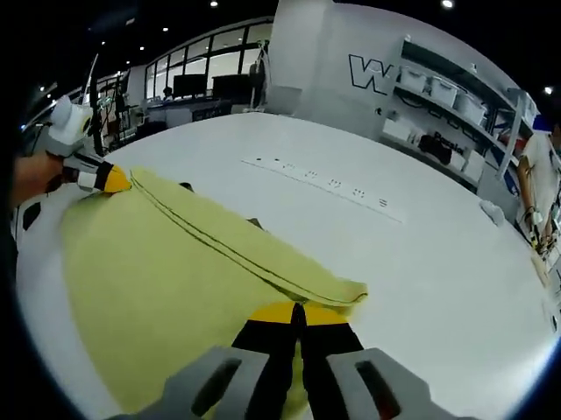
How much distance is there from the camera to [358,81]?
172.2cm

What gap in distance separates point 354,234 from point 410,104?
239.7 cm

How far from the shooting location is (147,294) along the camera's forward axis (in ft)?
0.324

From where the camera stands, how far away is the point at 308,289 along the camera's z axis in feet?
0.419

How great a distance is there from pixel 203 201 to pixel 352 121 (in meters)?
2.378

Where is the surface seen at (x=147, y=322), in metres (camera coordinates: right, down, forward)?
(-0.096, 0.069, 0.082)

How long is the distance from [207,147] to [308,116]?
2.268 m

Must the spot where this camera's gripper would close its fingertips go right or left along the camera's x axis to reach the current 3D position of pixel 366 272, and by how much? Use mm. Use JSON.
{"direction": "right", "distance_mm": 60}

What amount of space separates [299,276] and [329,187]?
0.562 ft

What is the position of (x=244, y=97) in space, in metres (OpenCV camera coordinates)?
(-0.602, -1.612, 2.016)

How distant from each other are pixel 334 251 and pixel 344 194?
0.393 feet

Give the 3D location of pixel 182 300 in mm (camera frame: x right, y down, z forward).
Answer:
(-75, 57, 104)

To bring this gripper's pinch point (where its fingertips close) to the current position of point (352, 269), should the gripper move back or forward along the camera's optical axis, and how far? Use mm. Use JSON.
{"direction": "forward", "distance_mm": 32}

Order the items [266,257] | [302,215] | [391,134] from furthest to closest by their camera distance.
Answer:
1. [391,134]
2. [302,215]
3. [266,257]

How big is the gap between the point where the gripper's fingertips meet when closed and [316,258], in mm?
43

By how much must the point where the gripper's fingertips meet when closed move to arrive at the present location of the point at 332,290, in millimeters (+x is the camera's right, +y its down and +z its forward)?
(20, -2, 3)

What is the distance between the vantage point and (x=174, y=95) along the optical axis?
68.65 inches

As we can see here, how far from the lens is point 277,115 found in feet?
2.725

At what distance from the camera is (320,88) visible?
1.955 m

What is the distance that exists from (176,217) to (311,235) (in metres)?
0.141

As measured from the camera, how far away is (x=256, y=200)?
0.221 meters

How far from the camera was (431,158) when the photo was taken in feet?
4.343

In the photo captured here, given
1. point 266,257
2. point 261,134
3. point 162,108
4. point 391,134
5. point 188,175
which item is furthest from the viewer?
point 162,108

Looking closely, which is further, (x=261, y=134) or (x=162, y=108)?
(x=162, y=108)

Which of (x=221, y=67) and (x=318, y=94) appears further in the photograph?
(x=221, y=67)

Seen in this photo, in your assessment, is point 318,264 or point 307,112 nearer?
point 318,264

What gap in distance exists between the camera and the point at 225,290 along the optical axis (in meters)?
0.118
